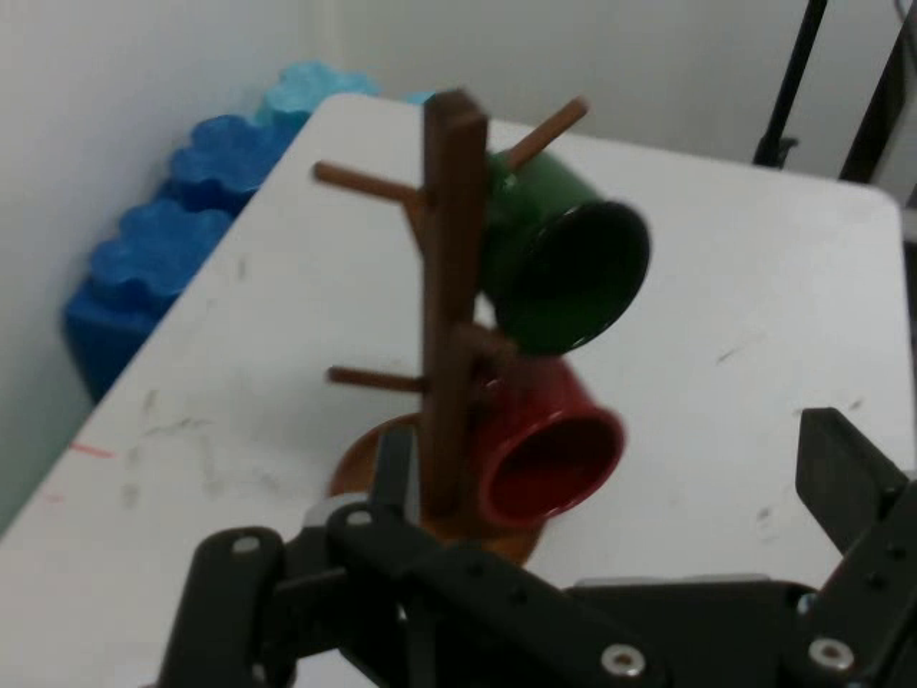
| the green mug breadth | 8.5 centimetres. |
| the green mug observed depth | 45.5 centimetres. |
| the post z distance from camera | 43.6 centimetres. |
